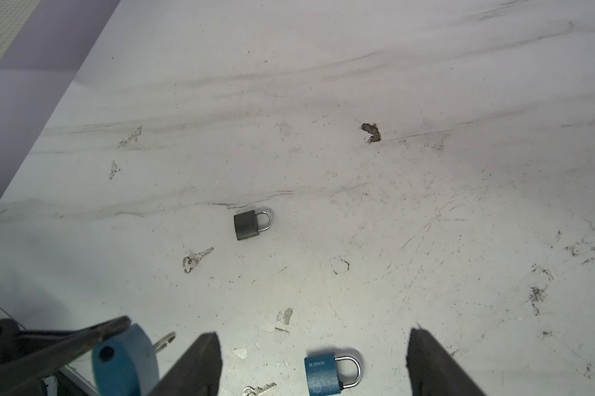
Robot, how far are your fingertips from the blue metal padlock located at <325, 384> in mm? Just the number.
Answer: 275
